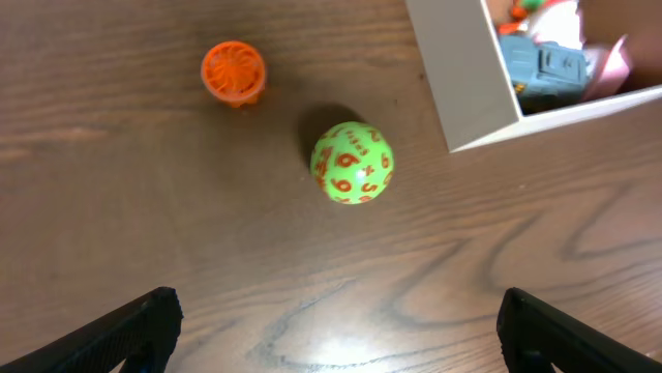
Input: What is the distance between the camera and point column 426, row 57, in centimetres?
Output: 31.9 cm
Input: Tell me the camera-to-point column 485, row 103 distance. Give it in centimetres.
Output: 24.7 cm
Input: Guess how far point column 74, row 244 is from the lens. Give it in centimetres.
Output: 27.7 cm
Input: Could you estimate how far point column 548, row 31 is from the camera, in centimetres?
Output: 29.6 cm
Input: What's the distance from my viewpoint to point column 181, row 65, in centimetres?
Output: 30.1 cm
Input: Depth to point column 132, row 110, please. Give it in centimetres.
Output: 29.3 cm
